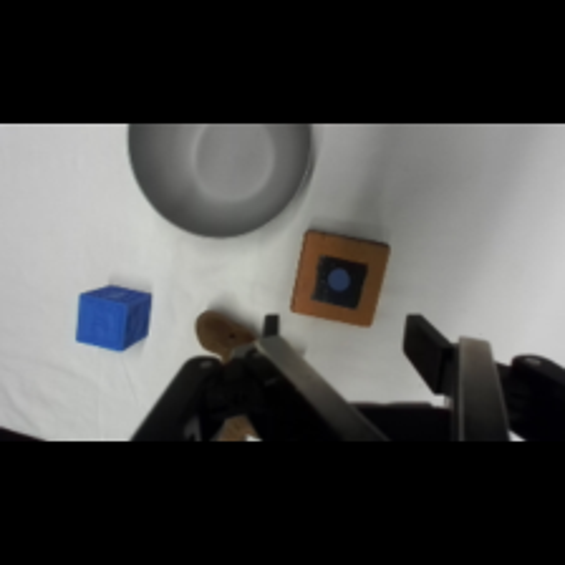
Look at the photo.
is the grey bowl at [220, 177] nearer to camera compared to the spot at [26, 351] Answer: yes
